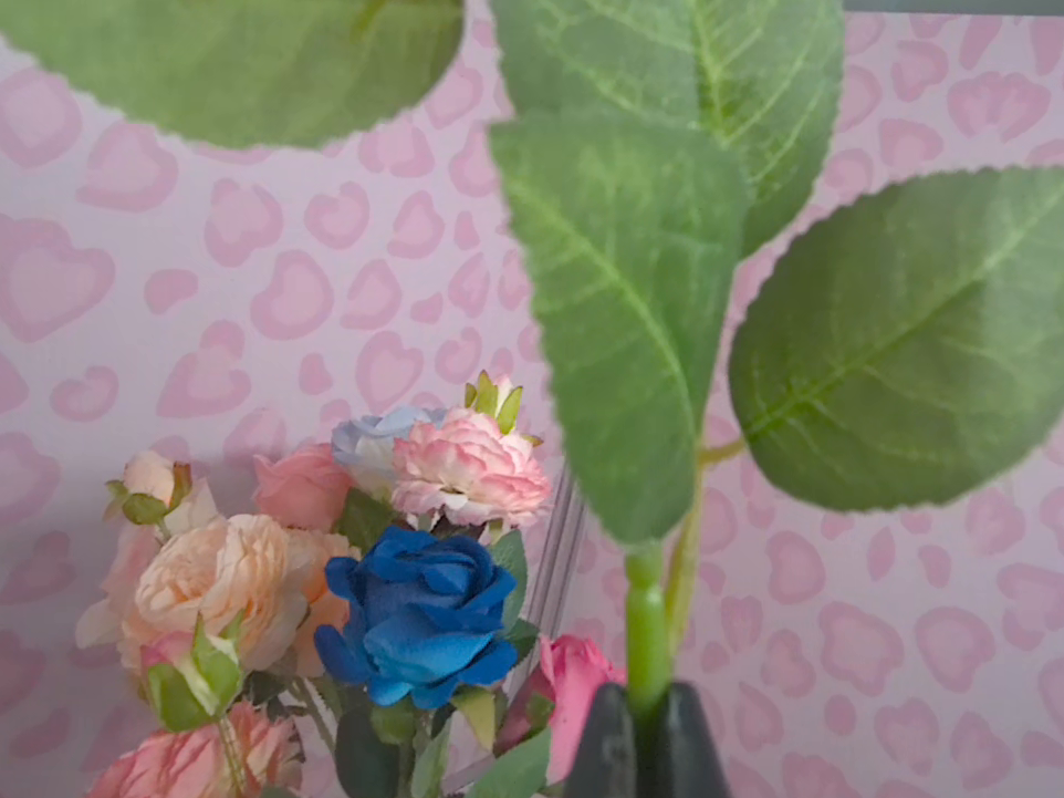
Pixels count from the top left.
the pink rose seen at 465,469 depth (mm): 319
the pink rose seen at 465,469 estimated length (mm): 65
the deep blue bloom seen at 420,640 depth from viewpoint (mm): 260
